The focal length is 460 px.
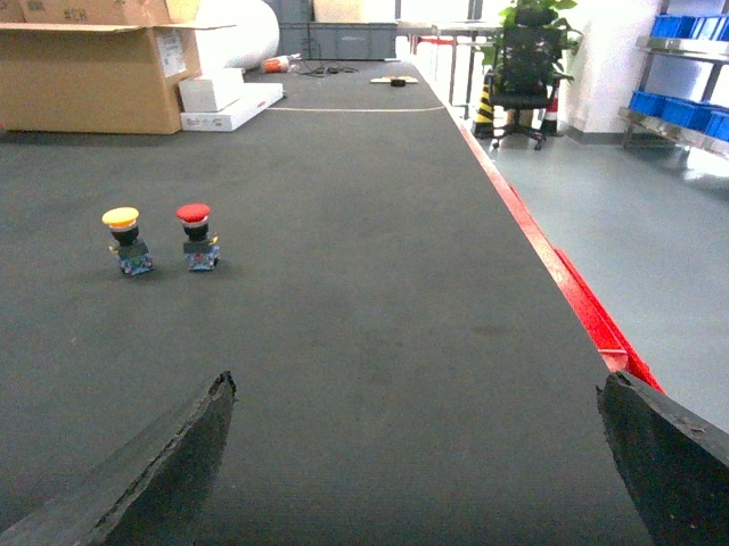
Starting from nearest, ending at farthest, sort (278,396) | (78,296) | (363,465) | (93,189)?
(363,465) → (278,396) → (78,296) → (93,189)

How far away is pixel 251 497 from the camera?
0.321m

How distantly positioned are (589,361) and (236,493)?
0.331 m

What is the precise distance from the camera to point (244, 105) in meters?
1.305

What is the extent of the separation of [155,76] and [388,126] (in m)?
0.596

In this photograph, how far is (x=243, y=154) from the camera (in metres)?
1.033

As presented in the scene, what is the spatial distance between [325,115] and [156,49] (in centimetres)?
49.1

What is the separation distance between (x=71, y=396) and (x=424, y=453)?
30.2cm

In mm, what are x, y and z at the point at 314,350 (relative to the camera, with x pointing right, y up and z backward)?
(-53, -66, -442)

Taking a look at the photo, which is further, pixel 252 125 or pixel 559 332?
pixel 252 125

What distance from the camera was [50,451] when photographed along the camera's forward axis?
34.6 cm

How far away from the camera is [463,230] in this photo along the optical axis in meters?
0.697

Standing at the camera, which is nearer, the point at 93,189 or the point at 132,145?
the point at 93,189

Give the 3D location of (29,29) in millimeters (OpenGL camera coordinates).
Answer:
(-745, 559, -1006)

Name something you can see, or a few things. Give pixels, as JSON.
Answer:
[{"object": "metal rack", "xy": [681, 132]}]

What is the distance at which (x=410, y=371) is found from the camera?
420 mm

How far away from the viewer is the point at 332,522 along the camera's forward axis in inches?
12.11

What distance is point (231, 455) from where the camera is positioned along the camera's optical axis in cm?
34.5
